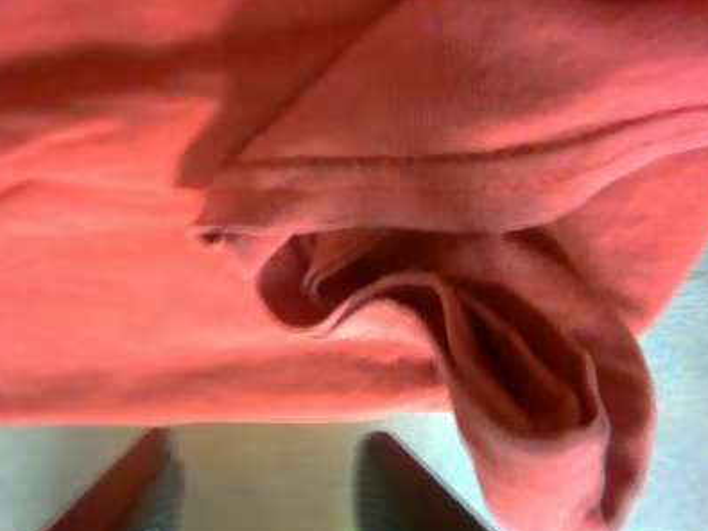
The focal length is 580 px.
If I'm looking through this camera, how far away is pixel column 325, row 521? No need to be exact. 11in
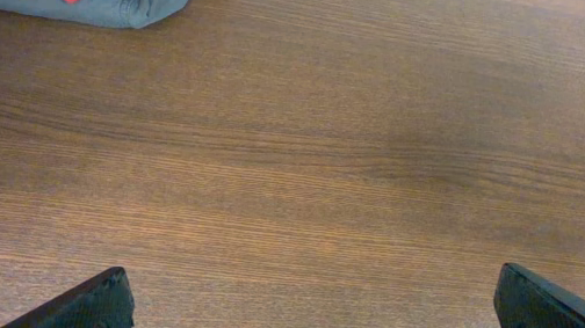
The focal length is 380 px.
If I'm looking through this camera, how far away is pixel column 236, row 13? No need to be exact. 16in
